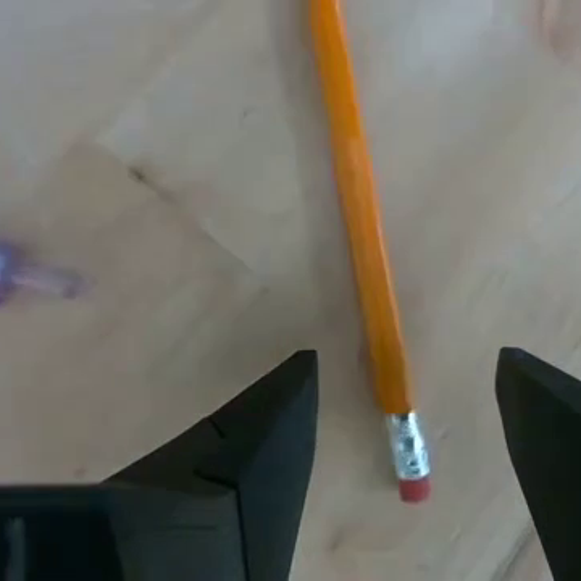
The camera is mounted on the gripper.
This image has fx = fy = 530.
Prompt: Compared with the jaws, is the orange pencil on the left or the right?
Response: Left.

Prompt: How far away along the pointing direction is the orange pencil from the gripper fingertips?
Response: Around 0.025 meters.

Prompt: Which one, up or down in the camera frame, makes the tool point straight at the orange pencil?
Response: Up.

